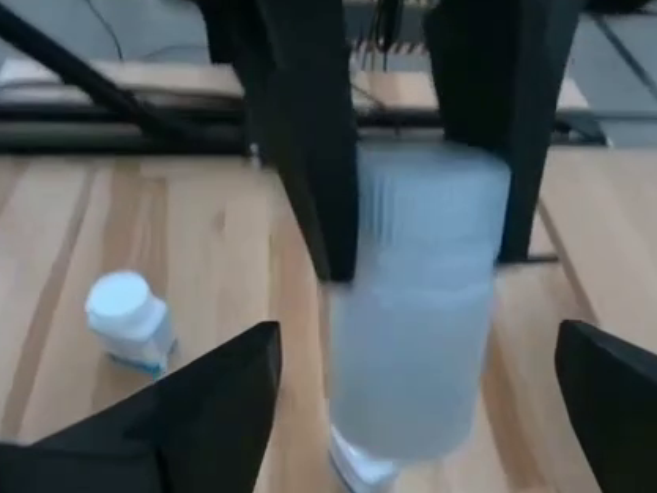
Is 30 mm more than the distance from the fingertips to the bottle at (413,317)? yes
